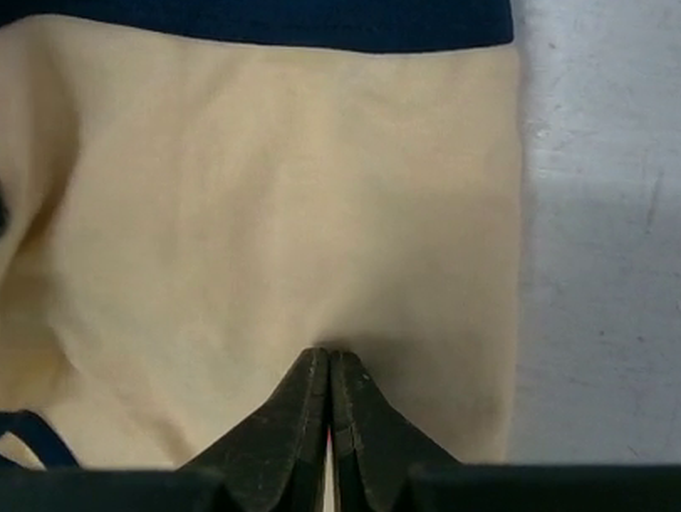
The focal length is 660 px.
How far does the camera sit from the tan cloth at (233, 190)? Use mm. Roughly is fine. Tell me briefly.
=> Roughly 137 mm from the viewpoint.
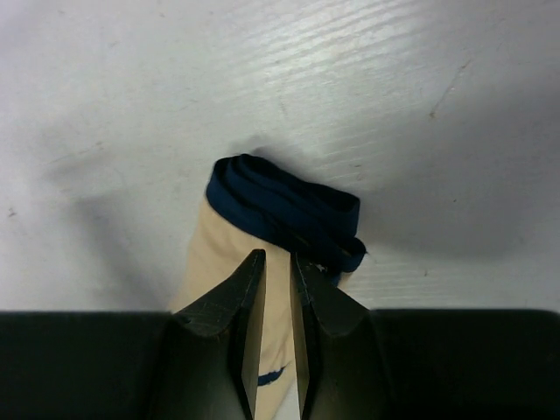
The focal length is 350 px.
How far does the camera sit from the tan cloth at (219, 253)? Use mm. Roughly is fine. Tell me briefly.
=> Roughly 191 mm from the viewpoint.
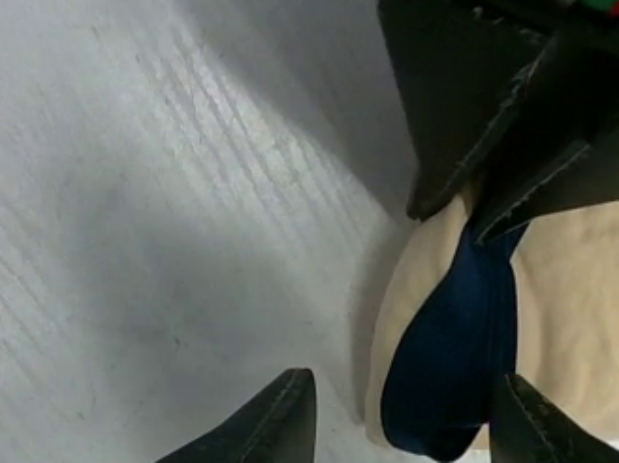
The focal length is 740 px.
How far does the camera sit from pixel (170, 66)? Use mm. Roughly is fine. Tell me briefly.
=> Roughly 152 mm from the viewpoint.
